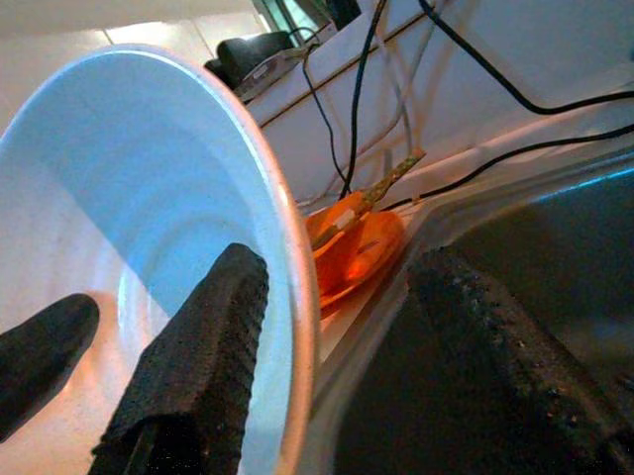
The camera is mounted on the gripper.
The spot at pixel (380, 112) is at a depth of 48.1cm.
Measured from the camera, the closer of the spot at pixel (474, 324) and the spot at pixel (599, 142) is the spot at pixel (474, 324).
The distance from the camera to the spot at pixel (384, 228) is 44.1cm.
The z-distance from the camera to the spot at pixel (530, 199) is 36.1cm.
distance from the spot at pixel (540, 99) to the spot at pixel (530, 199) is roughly 11.4cm
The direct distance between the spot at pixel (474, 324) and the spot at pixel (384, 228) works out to 37.2cm.
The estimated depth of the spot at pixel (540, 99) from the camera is 39.6cm.
